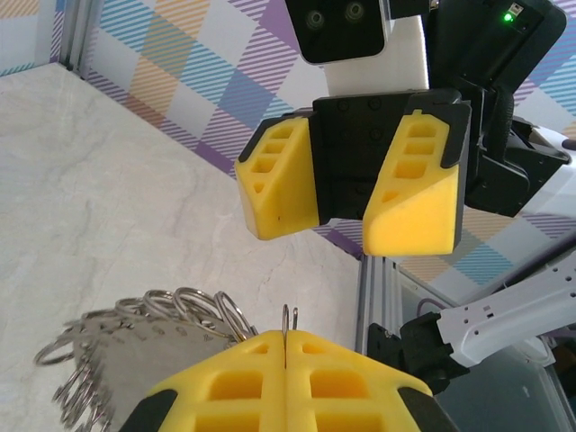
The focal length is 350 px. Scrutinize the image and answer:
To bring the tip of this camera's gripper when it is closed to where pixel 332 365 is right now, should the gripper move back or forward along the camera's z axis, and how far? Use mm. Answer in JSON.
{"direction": "back", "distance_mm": 21}

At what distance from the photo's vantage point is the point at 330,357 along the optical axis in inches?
2.95

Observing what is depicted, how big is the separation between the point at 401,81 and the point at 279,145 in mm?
67

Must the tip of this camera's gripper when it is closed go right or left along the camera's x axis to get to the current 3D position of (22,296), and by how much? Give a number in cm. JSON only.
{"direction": "left", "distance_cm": 27.9}

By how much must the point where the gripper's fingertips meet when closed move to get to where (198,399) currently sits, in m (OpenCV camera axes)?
(-0.016, -0.003, -0.032)

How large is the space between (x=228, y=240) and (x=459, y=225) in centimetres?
48.3

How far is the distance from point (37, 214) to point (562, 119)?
2.646ft

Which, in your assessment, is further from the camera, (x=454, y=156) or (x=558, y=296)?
(x=558, y=296)

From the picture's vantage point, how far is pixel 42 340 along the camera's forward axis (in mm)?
357

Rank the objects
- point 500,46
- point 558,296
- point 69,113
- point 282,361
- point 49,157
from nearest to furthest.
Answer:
point 282,361 → point 500,46 → point 558,296 → point 49,157 → point 69,113

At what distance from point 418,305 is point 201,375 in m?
0.772

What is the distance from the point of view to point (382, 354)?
57.4 cm

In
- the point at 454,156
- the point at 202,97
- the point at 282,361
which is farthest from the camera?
the point at 202,97

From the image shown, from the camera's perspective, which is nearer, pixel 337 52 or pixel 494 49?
pixel 337 52

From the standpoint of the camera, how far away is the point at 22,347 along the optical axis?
0.345m

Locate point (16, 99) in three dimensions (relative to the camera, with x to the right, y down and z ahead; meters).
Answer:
(-0.417, -0.184, 0.547)

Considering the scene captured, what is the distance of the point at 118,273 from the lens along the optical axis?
0.448 meters

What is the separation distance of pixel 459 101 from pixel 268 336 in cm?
12.6

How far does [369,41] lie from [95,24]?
2.318ft

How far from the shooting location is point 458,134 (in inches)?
5.04

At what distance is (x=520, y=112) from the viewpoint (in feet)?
1.937

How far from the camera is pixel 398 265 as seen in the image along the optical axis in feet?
2.678

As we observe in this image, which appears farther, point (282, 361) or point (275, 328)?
point (275, 328)

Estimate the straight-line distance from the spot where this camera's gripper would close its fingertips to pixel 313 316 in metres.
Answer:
0.503

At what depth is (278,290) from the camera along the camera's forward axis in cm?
57.2

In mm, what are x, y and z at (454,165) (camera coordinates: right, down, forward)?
(57, -17, 118)

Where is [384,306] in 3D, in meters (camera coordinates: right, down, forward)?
(0.199, 0.174, 0.688)
